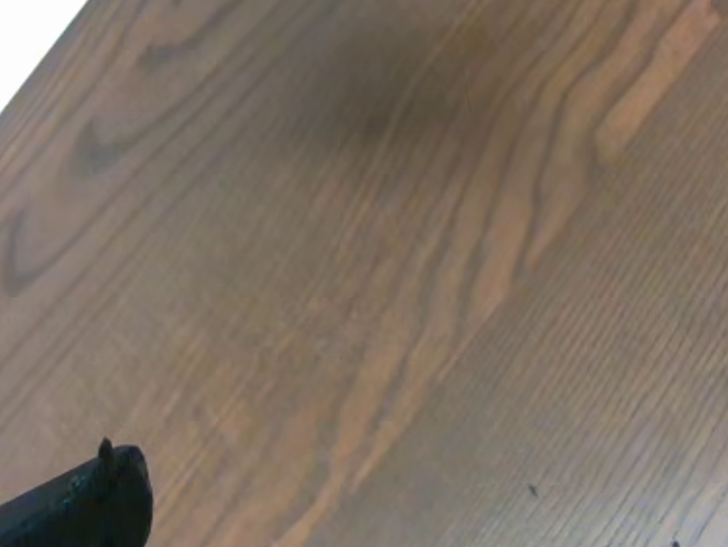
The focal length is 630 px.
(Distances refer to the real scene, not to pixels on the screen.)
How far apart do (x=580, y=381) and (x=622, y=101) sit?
153mm

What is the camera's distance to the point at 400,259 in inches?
13.88

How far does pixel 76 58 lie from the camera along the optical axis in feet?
1.48

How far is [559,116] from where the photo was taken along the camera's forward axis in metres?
0.33

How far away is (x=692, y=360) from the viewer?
0.959 feet

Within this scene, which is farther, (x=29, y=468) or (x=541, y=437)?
(x=29, y=468)

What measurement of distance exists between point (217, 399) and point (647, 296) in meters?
0.25

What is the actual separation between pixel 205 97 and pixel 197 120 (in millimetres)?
16

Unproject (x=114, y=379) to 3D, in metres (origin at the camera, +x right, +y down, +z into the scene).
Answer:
(-0.147, 0.064, 0.403)

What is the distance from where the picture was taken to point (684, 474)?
0.940 ft

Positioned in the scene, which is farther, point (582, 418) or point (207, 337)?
point (207, 337)

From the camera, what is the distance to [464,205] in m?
0.34

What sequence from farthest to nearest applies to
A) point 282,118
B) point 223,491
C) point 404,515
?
point 282,118 > point 223,491 > point 404,515

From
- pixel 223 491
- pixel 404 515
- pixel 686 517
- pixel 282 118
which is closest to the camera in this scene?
pixel 686 517

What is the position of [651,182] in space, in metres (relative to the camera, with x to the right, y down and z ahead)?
(0.152, -0.048, 0.312)

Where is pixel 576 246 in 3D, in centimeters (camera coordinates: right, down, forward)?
(11.3, -1.4, 32.0)

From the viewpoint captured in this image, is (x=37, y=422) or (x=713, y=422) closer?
(x=713, y=422)

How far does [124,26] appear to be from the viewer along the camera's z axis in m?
0.44

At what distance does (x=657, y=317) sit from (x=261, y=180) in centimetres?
24.0

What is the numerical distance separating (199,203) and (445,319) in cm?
17.1

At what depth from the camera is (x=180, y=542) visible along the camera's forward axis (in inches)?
14.63

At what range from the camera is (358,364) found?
352mm

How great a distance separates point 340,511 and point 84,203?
0.835ft
